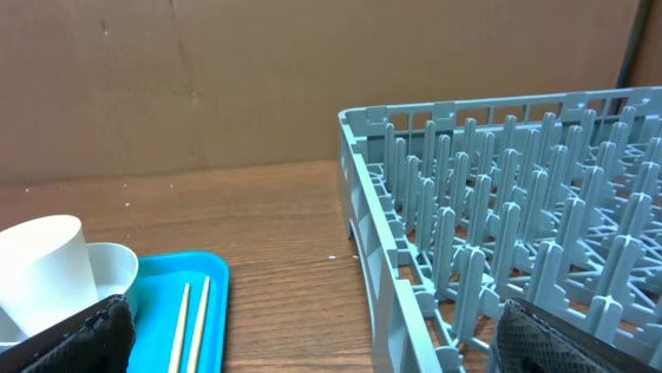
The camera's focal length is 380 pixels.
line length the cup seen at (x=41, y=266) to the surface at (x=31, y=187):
438 mm
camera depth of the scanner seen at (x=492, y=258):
Can't see any scanner
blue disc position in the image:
Can't see any blue disc
